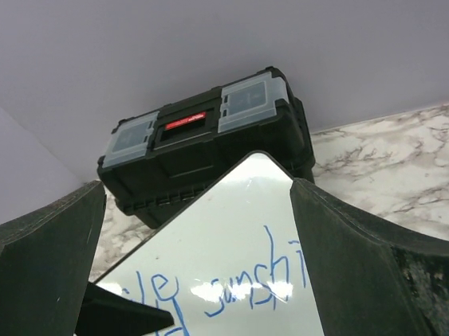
The gap between the jaw tips and the board located at (222, 266) is about 33.7cm.
